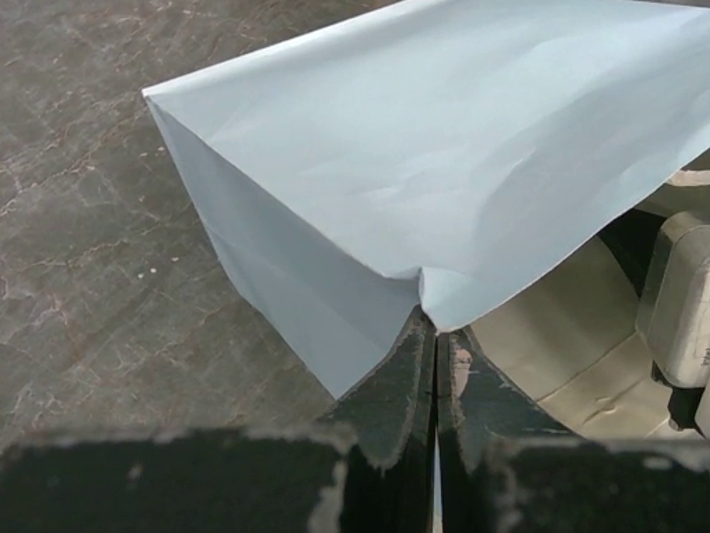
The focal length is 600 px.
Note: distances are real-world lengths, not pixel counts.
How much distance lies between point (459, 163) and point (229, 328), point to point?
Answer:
9.3 inches
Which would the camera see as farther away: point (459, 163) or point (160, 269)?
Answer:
Point (160, 269)
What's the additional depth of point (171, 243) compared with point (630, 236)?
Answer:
5.1 inches
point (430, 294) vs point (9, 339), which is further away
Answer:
Point (9, 339)
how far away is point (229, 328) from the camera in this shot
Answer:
14.8 inches
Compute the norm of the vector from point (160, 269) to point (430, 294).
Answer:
10.8 inches
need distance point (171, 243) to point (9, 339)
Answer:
3.8 inches
